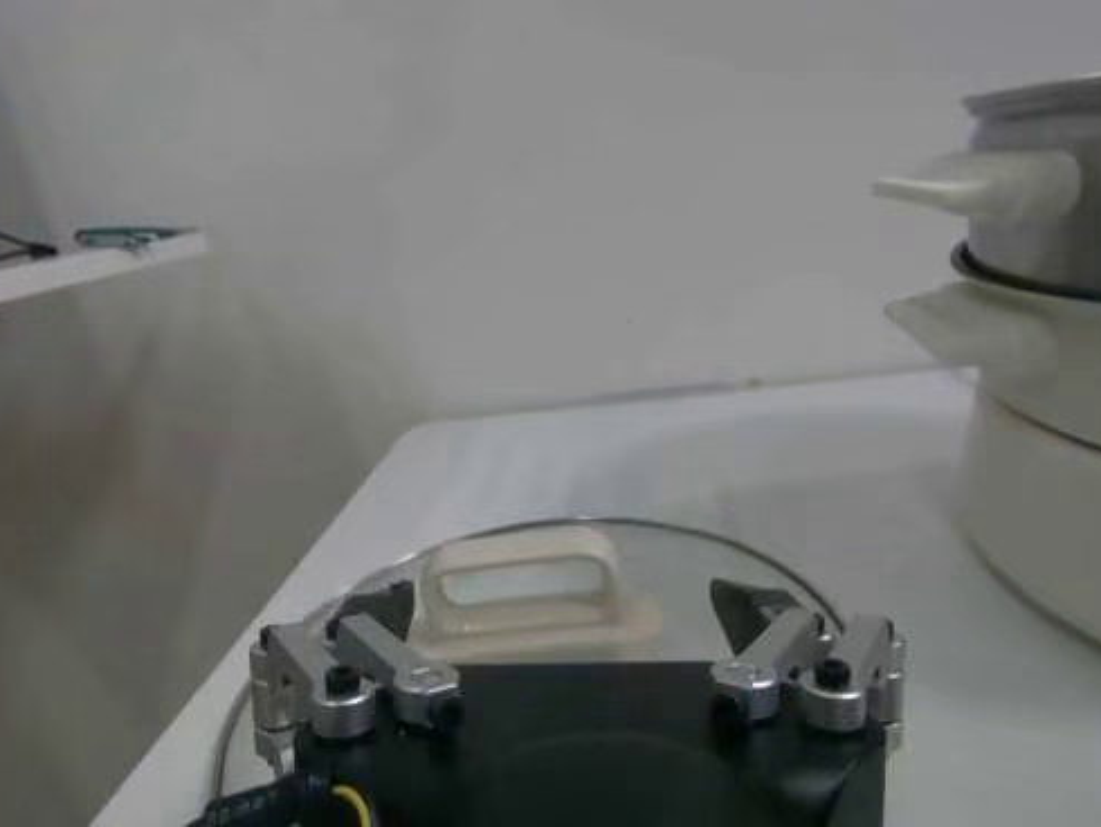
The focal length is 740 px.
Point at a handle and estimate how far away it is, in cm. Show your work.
Position in the image: (1009, 187)
Opposite edges: (872, 187), (1081, 187)
Size in the image = 1081 − 872 = 209 px
Physical size ≈ 8.0 cm
Distance = focal length × physical size / size in the image = 740 × 8.0 / 209 = 28.3 cm
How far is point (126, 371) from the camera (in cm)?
75.6
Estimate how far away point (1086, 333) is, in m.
0.262
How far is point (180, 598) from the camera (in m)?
0.839
